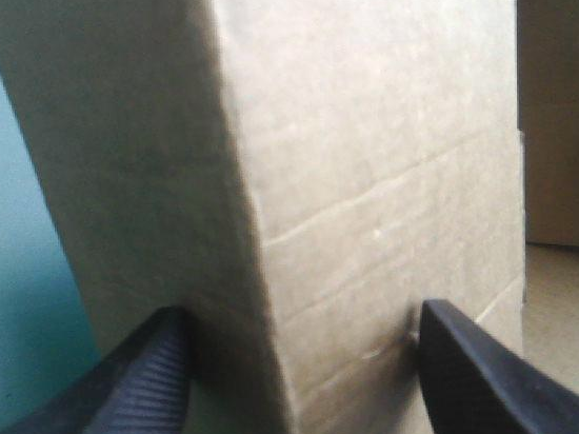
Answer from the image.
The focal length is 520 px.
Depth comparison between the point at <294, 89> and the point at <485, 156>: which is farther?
the point at <485, 156>
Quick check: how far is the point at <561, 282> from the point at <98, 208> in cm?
about 24.9 centimeters
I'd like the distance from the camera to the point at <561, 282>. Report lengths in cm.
about 28.4 centimeters
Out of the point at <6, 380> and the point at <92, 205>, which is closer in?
the point at <92, 205>
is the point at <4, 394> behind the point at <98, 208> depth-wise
yes
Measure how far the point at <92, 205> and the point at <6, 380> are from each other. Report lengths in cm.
about 19.9 centimeters
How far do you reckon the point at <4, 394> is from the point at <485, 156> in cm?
about 27.1 centimeters
